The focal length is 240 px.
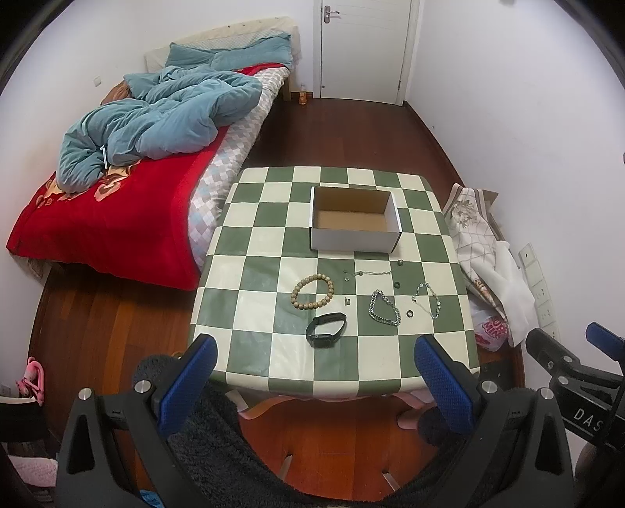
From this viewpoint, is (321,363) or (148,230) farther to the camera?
(148,230)

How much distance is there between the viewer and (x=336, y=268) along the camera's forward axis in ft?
1.577

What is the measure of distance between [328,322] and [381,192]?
306mm

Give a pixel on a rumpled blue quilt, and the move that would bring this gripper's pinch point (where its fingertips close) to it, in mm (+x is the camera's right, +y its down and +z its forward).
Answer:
[156, 125], offset (-521, -497, 431)

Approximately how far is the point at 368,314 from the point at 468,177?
4.136 feet

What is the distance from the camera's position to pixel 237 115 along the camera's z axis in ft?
2.337

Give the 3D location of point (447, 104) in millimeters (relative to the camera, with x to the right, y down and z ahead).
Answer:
(944, -1146, 1220)

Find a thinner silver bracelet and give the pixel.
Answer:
(428, 300)

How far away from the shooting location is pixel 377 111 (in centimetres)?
187.7

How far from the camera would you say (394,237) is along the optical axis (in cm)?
45.5

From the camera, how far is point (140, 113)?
63.8 centimetres

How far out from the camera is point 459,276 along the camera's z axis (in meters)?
0.471

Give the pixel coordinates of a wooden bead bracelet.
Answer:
[313,291]

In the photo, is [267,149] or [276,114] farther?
[276,114]

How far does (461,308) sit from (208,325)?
51.2 cm

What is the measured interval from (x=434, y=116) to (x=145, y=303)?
7.421ft

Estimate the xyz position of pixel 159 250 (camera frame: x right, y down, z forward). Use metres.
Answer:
(-0.451, -0.043, 0.594)

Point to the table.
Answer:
(250,250)

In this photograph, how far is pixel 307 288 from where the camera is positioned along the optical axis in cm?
45.7

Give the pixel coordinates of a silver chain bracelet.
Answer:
(385, 309)

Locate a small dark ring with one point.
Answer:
[409, 313]

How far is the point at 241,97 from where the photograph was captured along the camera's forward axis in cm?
61.7
